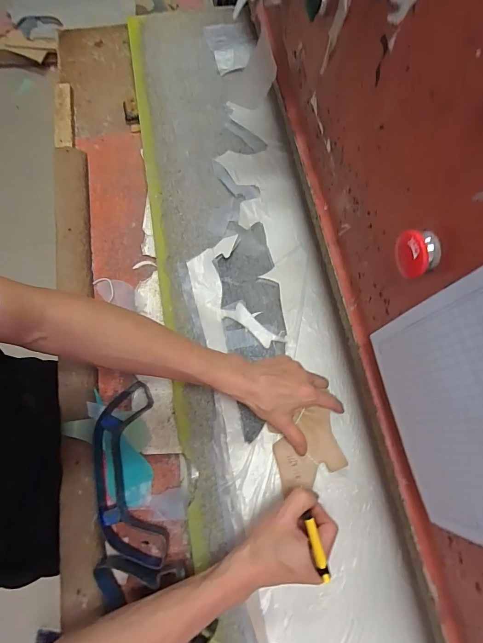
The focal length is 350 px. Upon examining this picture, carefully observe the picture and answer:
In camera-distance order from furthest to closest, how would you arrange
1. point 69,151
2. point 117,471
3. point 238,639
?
1. point 69,151
2. point 117,471
3. point 238,639

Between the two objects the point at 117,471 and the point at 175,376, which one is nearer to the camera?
the point at 175,376

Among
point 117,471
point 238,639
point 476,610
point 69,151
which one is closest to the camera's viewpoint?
point 476,610

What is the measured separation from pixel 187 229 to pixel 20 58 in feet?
6.792

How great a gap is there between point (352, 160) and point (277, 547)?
0.438m

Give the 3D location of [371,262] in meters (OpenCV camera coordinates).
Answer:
(0.146, -0.066, 0.391)

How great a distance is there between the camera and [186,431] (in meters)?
0.491

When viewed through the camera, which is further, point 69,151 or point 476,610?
point 69,151

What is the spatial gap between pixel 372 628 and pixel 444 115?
55.3cm

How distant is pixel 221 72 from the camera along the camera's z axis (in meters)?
0.700

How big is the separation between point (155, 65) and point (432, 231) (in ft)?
2.321

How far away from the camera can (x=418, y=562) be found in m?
0.375

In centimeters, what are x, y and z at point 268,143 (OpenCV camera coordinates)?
(5.0, -32.4, 63.6)

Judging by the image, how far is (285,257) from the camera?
57.1cm

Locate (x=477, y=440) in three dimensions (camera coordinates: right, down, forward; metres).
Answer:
(0.173, 0.087, 0.255)

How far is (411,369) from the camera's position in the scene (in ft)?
1.037

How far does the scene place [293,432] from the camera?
18.34 inches

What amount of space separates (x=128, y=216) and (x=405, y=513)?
60.5cm

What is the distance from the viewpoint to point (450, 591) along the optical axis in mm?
343

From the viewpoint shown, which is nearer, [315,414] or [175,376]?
[175,376]

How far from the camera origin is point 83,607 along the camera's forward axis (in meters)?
0.434

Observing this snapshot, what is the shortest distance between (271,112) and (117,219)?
33.5 cm

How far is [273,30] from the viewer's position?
53.0 cm
